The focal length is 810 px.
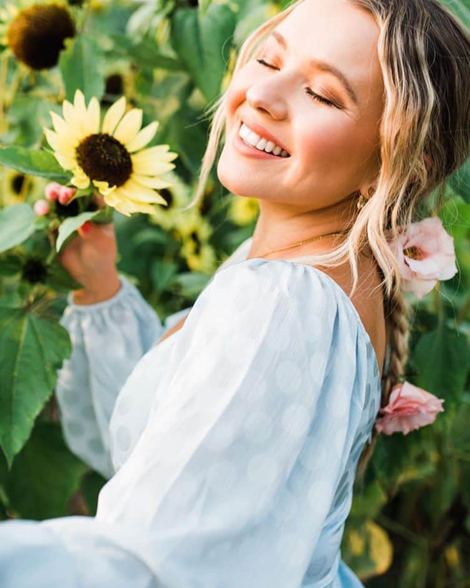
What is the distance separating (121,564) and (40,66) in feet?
2.44

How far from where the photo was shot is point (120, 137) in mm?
889

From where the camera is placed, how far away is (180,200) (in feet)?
4.85

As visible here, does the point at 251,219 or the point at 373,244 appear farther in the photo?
the point at 251,219

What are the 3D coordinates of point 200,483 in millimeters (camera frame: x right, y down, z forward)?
(-25, 138, 593)

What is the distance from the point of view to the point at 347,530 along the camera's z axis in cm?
138

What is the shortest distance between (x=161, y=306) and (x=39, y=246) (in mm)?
474

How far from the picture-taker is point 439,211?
3.21 feet

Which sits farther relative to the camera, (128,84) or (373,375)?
(128,84)

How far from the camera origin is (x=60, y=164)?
0.87 meters

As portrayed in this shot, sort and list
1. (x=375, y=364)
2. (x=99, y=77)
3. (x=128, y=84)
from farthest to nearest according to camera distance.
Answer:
(x=128, y=84)
(x=99, y=77)
(x=375, y=364)

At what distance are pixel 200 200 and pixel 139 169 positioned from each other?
1.87 feet

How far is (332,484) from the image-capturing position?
66 cm

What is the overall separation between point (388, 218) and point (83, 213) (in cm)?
34

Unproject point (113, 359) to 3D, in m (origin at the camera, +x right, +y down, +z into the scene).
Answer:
(-0.16, 0.08, 1.05)

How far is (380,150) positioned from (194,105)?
1.57ft

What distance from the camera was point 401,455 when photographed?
1116 millimetres

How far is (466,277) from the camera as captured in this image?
5.72ft

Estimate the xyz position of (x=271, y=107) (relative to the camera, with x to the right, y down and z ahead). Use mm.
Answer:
(37, -187, 810)

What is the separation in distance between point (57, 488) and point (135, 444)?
0.32 meters

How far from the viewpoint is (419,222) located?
0.91 metres

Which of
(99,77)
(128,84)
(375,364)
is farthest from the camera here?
(128,84)

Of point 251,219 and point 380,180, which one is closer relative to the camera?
point 380,180
